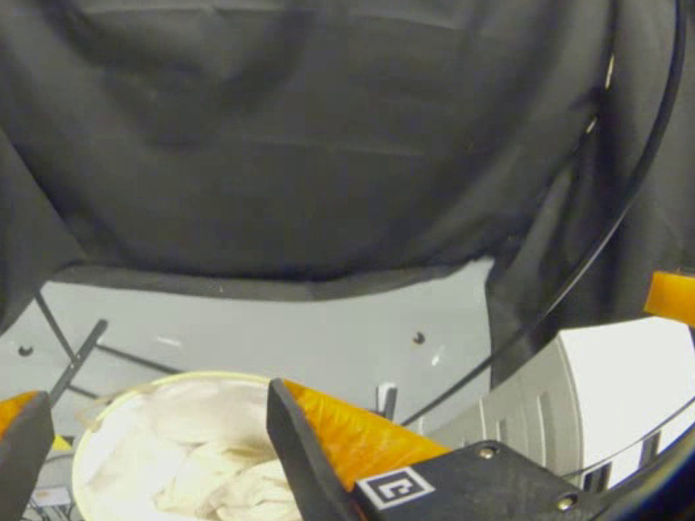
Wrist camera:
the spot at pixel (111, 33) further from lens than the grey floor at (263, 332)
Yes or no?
no
